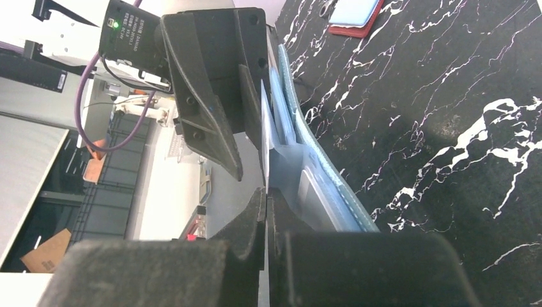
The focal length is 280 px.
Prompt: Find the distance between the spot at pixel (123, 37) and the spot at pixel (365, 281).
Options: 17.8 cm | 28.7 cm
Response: 28.7 cm

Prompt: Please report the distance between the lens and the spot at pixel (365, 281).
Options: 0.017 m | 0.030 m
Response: 0.030 m

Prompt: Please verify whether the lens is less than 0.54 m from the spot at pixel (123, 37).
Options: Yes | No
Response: Yes

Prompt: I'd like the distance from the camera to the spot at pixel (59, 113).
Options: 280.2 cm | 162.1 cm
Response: 280.2 cm

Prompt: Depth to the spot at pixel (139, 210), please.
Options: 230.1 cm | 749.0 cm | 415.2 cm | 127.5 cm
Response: 230.1 cm

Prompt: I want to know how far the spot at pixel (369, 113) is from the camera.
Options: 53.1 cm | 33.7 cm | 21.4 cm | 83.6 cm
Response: 33.7 cm

